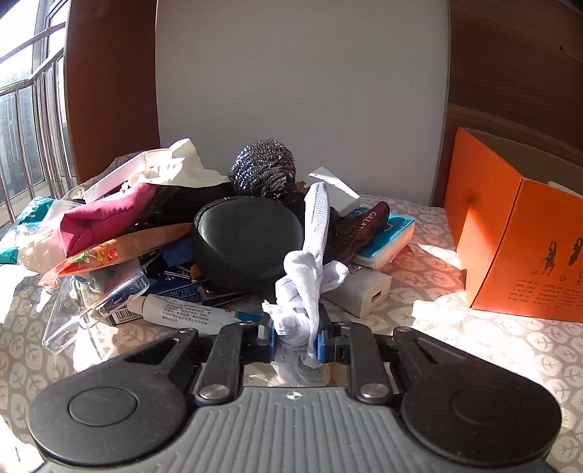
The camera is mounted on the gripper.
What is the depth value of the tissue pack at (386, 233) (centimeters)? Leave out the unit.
20
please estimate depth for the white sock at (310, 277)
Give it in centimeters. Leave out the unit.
11
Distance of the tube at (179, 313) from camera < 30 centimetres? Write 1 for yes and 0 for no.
1
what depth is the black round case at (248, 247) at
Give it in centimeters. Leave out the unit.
16
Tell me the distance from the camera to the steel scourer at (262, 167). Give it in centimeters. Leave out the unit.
21
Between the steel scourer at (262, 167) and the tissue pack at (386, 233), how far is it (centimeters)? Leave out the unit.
11
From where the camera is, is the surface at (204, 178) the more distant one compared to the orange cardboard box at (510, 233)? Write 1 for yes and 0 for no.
1
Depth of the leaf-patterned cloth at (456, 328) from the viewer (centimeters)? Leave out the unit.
17
